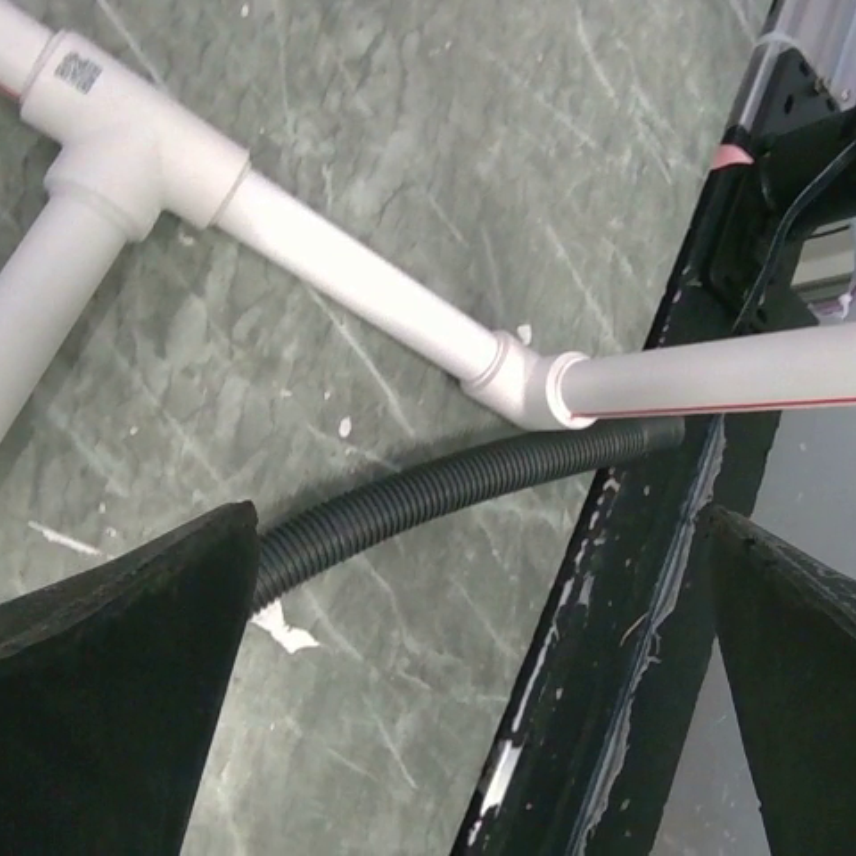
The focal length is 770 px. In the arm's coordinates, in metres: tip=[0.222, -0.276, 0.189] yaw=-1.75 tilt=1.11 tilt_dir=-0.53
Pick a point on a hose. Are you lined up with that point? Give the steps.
Hose: at (373, 512)
Spot straight below the gripper: (230, 518)
Error right in the image ≈ 0.050 m
Error up in the image ≈ 0.003 m
Image right, in the arm's axes = (cos(yaw), sin(yaw)) = (cos(-1.75), sin(-1.75)) = (-0.178, -0.984)
Image up, in the arm's axes = (-sin(yaw), cos(yaw)) = (0.984, -0.178)
Move = error right × image right + error up × image up = 0.050 × (-0.178, -0.984) + 0.003 × (0.984, -0.178) = (-0.006, -0.050) m
Goal = tip + move = (0.222, -0.276) + (-0.006, -0.050) = (0.216, -0.326) m
Length of the move = √((-0.006)² + (-0.050)²) = 0.050 m
Lined up (within 0.02 m)? 0.050 ≥ 0.02, so no
